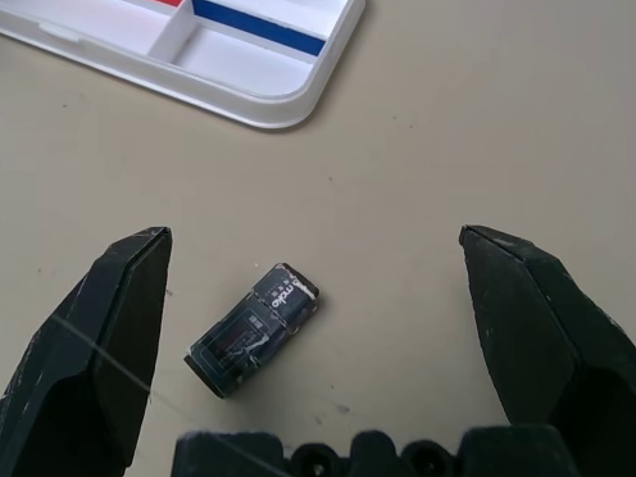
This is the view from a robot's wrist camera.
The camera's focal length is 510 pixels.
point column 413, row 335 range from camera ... 6.4 in
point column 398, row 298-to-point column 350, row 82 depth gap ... 1.2 in
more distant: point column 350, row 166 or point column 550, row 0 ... Point column 550, row 0
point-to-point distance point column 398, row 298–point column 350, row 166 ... 2.0 in
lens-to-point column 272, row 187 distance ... 7.1 in
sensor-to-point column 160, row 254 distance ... 4.3 in
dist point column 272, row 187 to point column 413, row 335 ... 2.7 in
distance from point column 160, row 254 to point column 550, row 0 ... 7.9 in
